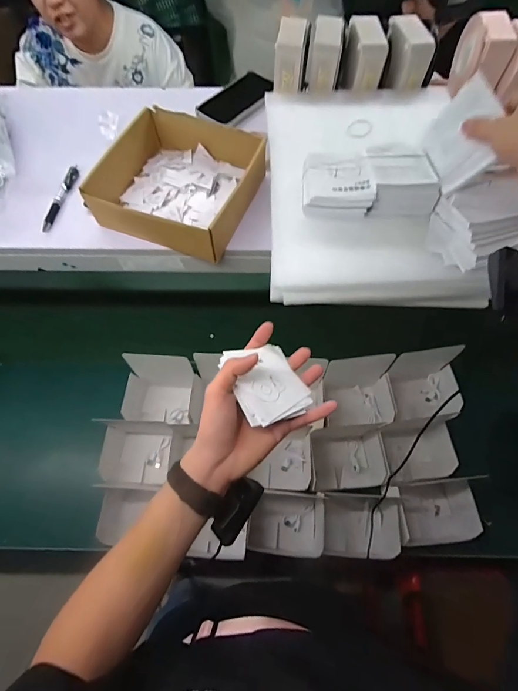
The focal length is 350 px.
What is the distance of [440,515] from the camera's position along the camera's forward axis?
0.765 meters

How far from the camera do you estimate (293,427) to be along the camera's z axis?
40.2 centimetres

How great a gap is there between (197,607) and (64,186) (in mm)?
701

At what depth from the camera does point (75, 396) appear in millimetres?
1030

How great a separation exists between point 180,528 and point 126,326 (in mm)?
808

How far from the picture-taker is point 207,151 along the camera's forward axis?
0.593m

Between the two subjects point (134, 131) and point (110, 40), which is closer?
point (134, 131)

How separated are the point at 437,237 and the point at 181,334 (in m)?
0.824

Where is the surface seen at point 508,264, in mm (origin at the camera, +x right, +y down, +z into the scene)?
(259, -84, 366)

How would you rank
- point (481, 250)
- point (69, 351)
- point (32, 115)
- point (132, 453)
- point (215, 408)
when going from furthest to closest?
point (69, 351) > point (132, 453) > point (32, 115) > point (481, 250) > point (215, 408)

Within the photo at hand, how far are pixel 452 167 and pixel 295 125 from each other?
241 millimetres

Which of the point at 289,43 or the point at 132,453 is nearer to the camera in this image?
the point at 289,43

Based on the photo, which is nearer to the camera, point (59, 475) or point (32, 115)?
point (32, 115)

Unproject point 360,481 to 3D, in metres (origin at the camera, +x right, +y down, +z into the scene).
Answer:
(0.232, 0.311, 0.810)

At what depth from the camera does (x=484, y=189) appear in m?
0.461

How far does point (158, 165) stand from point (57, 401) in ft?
2.434

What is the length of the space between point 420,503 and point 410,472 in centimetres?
6.8

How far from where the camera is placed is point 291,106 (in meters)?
0.559

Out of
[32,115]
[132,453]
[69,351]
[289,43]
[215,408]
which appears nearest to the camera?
[215,408]

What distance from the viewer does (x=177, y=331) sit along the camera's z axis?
111.7 centimetres

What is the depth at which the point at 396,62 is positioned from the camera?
22.13 inches

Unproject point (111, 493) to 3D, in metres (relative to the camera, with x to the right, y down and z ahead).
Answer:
(-0.296, 0.298, 0.713)

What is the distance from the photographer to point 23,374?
3.199 ft
